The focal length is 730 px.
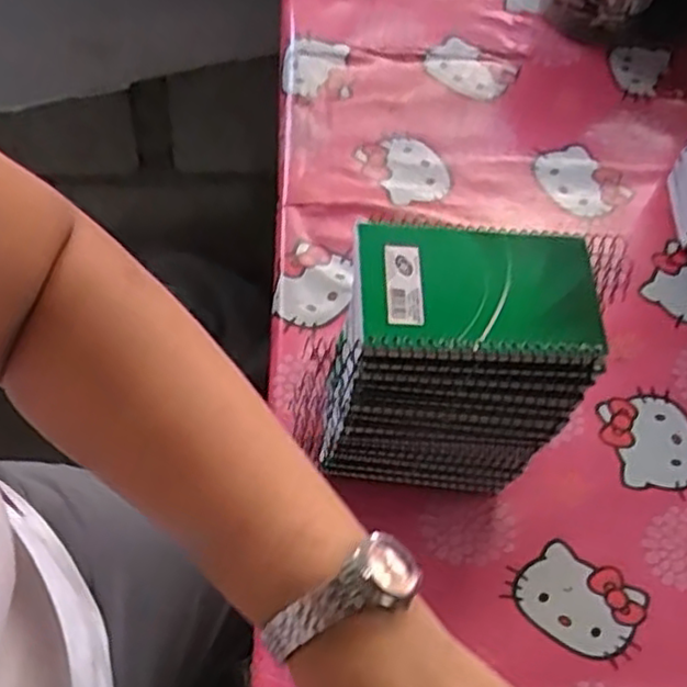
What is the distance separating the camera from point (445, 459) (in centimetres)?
48.7

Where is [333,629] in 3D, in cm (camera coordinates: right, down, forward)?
(-0.4, 10.4, 24.7)

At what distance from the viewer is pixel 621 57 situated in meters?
0.825

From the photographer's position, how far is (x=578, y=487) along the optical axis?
21.33 inches

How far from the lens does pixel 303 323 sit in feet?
1.961

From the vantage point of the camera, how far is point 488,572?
49.5 cm

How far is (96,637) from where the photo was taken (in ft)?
1.349

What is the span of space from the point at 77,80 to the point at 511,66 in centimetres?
60.1

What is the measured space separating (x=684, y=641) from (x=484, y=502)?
16.1cm

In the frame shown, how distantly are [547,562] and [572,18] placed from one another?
55.3 cm

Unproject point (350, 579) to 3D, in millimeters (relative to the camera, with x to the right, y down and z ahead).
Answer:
(3, 87, 252)

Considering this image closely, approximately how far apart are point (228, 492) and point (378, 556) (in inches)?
2.44

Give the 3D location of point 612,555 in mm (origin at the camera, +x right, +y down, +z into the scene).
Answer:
(190, 156, 514)

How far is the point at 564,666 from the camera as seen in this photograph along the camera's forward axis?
0.464 meters

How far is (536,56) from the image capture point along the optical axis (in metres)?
0.781

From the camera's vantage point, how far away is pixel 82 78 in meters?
1.072
